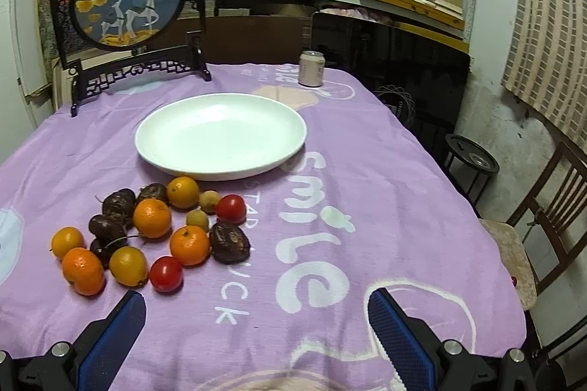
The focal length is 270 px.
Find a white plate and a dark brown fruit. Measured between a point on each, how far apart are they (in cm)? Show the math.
White plate: pixel (224, 136), depth: about 40.5 cm
Dark brown fruit: pixel (229, 242), depth: about 23.8 cm
Difference across the image: about 15.1 cm
Depth difference = 40.5 - 23.8 = 16.7 cm
Total distance = sqrt(difference across the image^2 + depth difference^2) = sqrt(15.1^2 + 16.7^2) = 22.5 cm
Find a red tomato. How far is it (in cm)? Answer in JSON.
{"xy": [166, 270], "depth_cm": 21.5}
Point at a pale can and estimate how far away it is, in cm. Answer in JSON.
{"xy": [311, 64], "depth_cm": 58.1}
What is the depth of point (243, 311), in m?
0.212
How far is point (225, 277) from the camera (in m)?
0.238
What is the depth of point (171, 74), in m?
0.665
